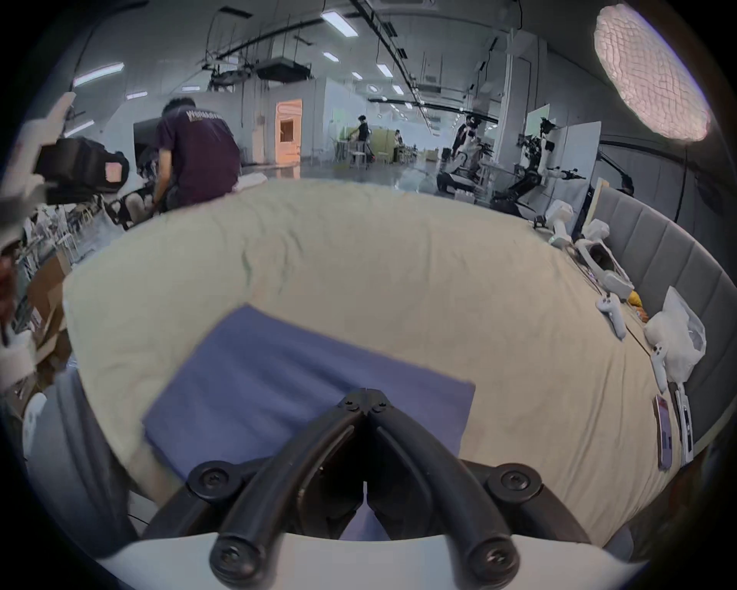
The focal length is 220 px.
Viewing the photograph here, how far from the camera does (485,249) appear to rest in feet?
1.499

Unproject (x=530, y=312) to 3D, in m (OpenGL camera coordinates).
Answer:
(0.261, -0.028, -0.291)

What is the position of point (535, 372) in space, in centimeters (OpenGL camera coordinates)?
(20.1, -9.2, -20.3)

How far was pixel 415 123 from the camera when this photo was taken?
5.110m

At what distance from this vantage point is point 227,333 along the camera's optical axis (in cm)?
20.7

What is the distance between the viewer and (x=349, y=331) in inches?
9.29

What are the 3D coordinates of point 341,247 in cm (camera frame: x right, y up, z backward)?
(-5.1, 8.6, -38.8)

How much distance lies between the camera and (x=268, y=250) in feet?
1.186

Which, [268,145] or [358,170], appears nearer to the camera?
[358,170]

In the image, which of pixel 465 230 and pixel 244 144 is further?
pixel 244 144

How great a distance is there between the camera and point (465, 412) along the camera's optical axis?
16.5cm

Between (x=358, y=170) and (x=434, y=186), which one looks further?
(x=358, y=170)

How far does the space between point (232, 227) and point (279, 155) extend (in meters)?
7.649

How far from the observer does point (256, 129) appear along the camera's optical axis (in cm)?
506.8

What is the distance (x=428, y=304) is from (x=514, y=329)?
13.1 centimetres

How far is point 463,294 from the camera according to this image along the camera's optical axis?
30.9 centimetres

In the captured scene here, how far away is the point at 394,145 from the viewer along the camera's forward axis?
5.531 m

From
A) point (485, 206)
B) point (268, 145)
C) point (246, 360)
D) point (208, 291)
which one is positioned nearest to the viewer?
point (246, 360)

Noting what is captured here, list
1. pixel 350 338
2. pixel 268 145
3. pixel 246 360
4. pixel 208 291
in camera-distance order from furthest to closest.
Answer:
1. pixel 268 145
2. pixel 208 291
3. pixel 350 338
4. pixel 246 360

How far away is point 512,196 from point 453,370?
275.6 cm

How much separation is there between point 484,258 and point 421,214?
27.0 centimetres

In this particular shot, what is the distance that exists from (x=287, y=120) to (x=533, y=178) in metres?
7.287

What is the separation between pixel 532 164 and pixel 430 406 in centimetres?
292.8
